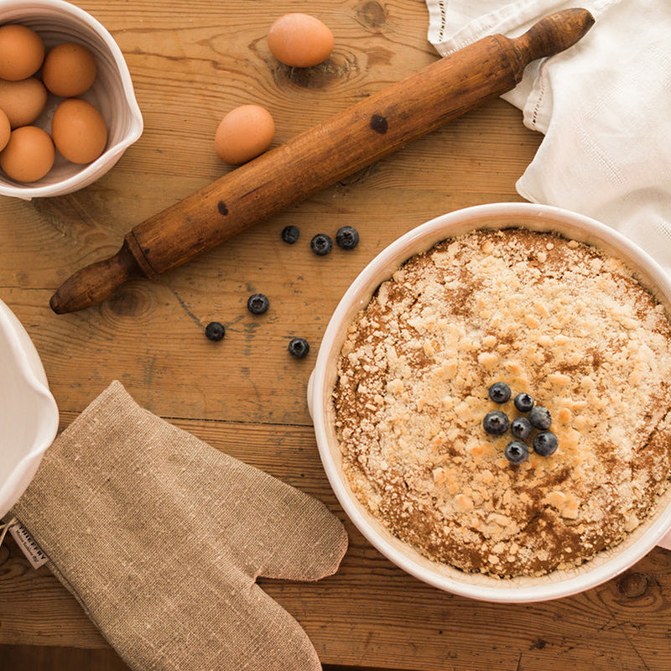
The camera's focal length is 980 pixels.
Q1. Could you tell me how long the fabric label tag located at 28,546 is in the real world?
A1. 4.0 centimeters

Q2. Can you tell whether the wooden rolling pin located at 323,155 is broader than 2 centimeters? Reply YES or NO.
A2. YES

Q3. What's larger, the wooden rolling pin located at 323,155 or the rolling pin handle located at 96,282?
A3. The wooden rolling pin

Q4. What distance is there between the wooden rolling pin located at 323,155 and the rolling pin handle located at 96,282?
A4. 21.5 centimeters

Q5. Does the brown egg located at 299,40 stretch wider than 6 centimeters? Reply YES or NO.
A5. NO

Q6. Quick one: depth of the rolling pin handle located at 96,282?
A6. 80.7 centimeters

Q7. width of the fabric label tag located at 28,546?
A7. 1.3 centimeters

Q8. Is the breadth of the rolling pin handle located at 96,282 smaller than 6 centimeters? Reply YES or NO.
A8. YES

